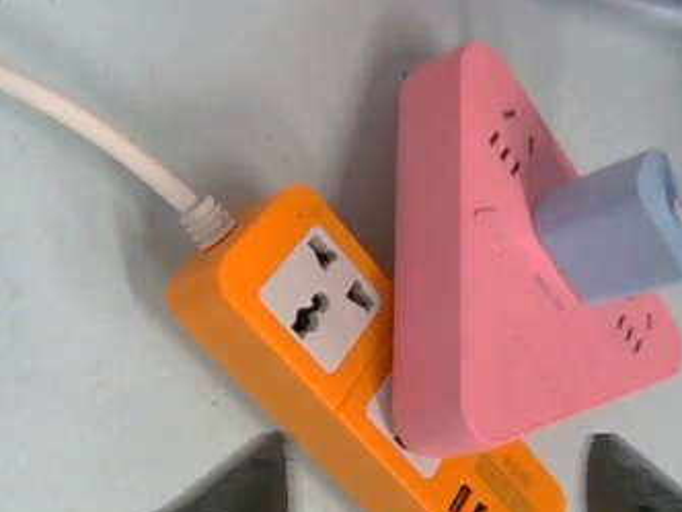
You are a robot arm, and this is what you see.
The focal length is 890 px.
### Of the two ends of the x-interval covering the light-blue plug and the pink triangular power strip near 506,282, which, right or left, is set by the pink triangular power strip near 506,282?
left

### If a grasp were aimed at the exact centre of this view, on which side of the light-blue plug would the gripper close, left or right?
left

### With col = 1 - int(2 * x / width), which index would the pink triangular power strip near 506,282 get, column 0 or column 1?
column 0

